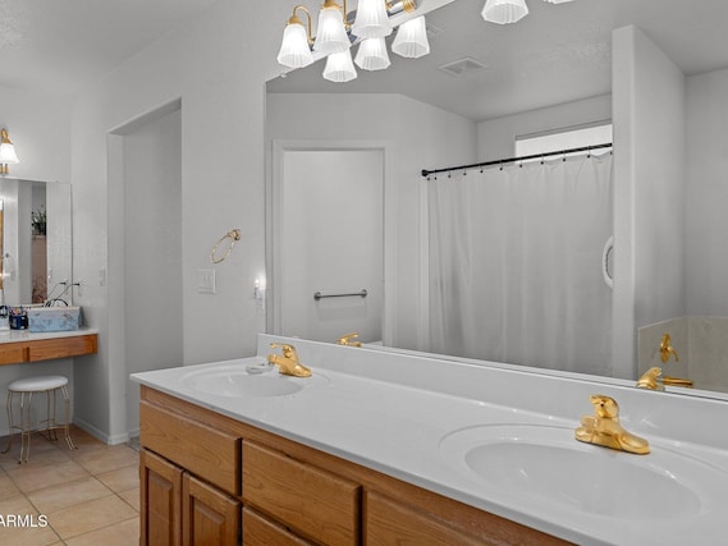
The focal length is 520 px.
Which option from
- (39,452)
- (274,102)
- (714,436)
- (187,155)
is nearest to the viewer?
(714,436)

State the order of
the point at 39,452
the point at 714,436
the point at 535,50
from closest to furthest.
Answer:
1. the point at 714,436
2. the point at 535,50
3. the point at 39,452

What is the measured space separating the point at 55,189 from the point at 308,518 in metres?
3.83

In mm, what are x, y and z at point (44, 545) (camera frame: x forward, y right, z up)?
(2326, -1421, -1211)

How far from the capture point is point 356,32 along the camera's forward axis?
1714 mm

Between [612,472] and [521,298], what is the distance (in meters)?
0.52

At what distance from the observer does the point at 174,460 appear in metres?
1.70

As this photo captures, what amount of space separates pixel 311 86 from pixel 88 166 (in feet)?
8.32

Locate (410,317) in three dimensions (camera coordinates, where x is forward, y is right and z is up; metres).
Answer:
(1.73, 0.15, -0.15)

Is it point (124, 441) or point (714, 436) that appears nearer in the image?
point (714, 436)

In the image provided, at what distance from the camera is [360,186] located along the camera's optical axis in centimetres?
189

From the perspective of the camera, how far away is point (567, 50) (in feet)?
4.49

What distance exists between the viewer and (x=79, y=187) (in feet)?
13.0

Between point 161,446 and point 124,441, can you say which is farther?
point 124,441

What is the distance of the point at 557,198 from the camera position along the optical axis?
1368 millimetres

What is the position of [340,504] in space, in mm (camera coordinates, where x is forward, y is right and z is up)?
(1111, -49, -492)

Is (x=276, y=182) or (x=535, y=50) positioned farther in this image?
(x=276, y=182)

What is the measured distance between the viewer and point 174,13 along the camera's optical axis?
2681mm

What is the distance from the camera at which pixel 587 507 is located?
1046 millimetres

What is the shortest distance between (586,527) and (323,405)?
837 mm

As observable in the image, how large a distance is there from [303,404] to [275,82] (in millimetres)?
1368

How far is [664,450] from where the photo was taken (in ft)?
3.56

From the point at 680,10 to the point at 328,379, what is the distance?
1.43 metres
